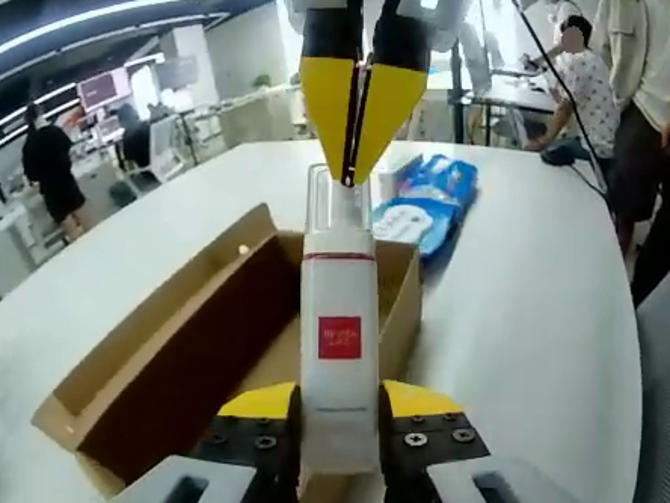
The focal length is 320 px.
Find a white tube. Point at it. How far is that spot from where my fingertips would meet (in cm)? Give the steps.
Where the fingertips would meet: pixel (335, 367), depth: about 12.4 cm
White tube: pixel (340, 337), depth: about 11.0 cm
Forward = object depth - fingertip depth = 11.0 - 12.4 = -1.4 cm
Right of the fingertips: about 0.2 cm
Down from the fingertips: about -1.7 cm
Distance = sqrt(forward^2 + right^2 + down^2) = sqrt((-1.4)^2 + 0.2^2 + (-1.7)^2) = 2.2 cm
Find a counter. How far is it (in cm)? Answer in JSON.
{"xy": [534, 292], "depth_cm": 30.9}
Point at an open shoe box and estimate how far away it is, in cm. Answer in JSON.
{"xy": [172, 367], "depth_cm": 21.7}
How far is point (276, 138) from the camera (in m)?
4.161
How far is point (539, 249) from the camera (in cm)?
36.9
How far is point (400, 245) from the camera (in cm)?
27.4
